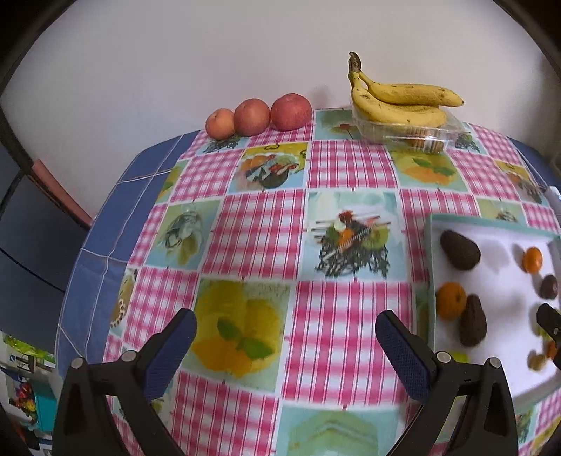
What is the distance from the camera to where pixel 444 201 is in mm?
219

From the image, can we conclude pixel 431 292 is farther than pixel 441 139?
No

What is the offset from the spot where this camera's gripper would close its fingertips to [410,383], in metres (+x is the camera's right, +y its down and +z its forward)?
(0.051, 0.020, -0.067)

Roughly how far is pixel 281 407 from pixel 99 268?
0.424 metres

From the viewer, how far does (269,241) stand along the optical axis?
0.256 m

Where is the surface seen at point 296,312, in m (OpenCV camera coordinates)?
(0.012, 0.065, 0.209)

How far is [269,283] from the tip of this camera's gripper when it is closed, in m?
0.101

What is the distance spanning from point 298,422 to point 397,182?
0.983 ft

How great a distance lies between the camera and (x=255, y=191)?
0.980 ft

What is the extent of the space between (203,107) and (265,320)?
501 millimetres

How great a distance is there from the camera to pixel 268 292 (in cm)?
22.6

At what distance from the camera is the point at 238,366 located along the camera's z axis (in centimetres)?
19.2

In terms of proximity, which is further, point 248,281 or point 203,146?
point 203,146

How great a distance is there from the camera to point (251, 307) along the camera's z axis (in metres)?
0.221

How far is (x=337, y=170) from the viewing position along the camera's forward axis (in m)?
0.282

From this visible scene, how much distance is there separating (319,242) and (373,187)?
104mm

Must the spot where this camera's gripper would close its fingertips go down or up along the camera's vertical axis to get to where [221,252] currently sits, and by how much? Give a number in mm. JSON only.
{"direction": "up", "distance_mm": 28}

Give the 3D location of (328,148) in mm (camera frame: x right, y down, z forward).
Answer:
(70, -156, 313)

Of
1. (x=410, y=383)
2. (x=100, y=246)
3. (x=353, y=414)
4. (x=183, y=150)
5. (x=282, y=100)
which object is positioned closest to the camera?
(x=410, y=383)

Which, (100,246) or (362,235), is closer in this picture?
(362,235)

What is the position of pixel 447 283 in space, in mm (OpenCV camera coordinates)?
(154, 35, 159)

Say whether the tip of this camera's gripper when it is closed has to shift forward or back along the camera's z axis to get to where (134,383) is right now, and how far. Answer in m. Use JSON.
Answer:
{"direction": "back", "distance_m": 0.084}

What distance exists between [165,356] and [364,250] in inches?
8.25

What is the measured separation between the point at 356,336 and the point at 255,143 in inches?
14.13

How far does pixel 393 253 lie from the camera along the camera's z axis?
213 mm

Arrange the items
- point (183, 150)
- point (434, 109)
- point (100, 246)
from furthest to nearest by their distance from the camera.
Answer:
point (183, 150)
point (100, 246)
point (434, 109)

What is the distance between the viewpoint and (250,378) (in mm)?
183
